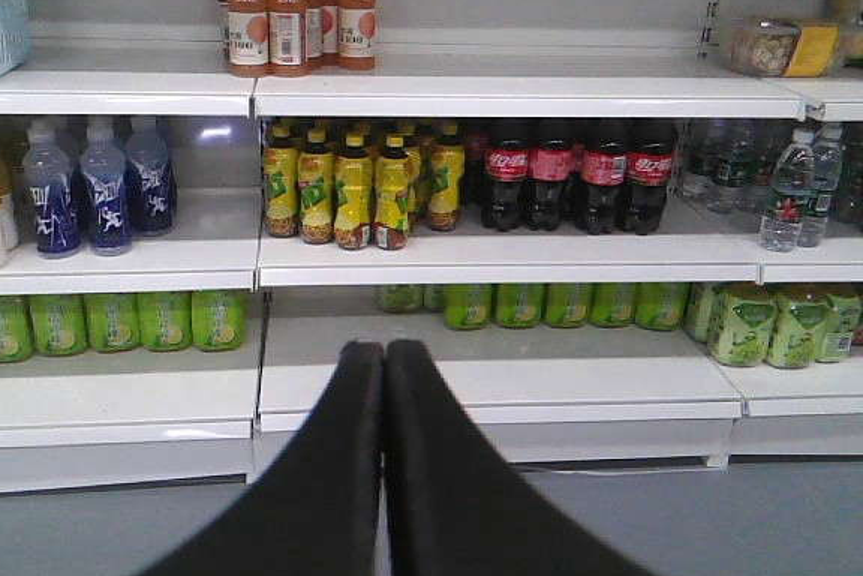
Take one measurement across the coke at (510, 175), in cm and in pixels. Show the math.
Physical size ≈ 7.4 cm
Opposite edges: (485, 172), (525, 177)
Apparent size = √((525 - 485)² + (177 - 172)²) = 40 px
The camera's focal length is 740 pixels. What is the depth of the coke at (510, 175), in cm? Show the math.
Distance from the camera = focal length · physical size / apparent size = 740 · 7.4 / 40 = 136.9 cm
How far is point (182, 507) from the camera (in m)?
1.292
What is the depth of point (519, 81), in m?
1.257
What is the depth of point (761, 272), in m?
1.326
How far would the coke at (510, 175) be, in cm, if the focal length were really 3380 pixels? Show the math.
Distance from the camera = focal length · physical size / apparent size = 3380 · 7.4 / 40 = 625.3 cm
